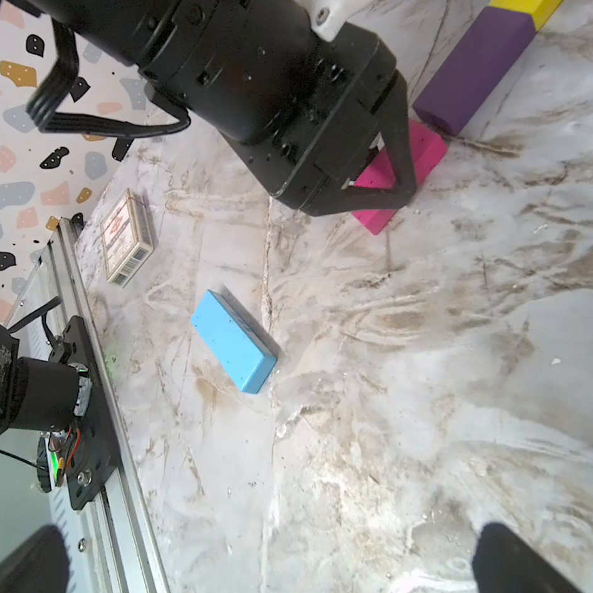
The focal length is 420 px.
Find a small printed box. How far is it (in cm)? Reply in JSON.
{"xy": [125, 226], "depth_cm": 44.7}
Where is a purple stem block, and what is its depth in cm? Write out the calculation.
Position in the image: (497, 38)
Endpoints: (452, 49), (498, 84)
Apparent size = sqrt((498 - 452)^2 + (84 - 49)^2) = 58 px
Actual size: about 3.2 cm
Distance from the camera = focal length * actual size / apparent size = 420 * 3.2 / 58 = 23.2 cm
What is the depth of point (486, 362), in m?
0.20
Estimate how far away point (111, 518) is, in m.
0.36
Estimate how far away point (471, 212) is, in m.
0.22
